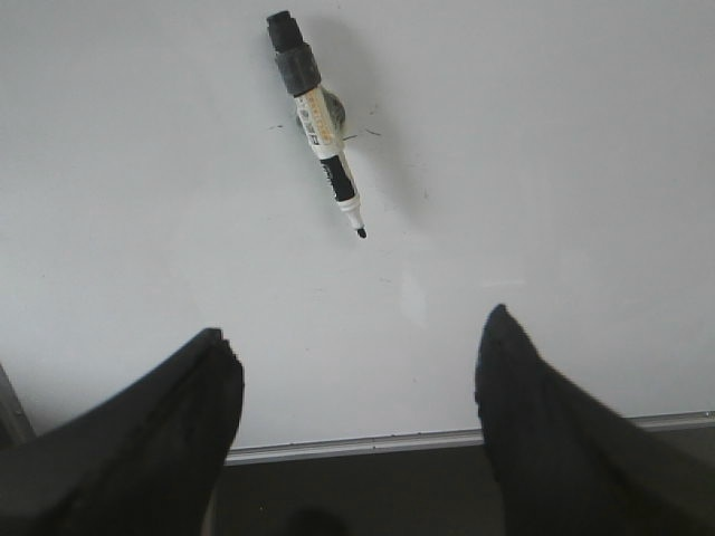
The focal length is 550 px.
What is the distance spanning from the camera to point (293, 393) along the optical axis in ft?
1.449

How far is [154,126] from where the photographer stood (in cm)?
32.8

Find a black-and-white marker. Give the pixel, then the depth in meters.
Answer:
(317, 117), 0.303 meters

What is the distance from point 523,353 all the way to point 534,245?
0.298m

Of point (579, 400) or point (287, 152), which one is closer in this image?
point (579, 400)

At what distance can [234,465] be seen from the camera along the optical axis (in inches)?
19.25

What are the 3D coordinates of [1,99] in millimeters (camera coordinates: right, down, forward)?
(-204, -82, 316)

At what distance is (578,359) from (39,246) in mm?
400

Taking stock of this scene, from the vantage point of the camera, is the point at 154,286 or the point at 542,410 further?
the point at 154,286

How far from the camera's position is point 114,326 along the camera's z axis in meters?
0.401

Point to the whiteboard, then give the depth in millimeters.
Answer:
[560, 169], 353 millimeters

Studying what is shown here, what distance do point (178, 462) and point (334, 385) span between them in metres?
0.363

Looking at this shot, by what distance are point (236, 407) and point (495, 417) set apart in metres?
0.052

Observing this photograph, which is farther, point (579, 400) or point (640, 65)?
point (640, 65)

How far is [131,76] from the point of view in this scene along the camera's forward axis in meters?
0.313

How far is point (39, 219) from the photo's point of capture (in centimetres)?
35.5

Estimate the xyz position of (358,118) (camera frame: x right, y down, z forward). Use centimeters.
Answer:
(0.0, -7.5, 33.1)

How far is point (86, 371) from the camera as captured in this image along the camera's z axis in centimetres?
42.1

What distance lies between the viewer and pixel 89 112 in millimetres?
322
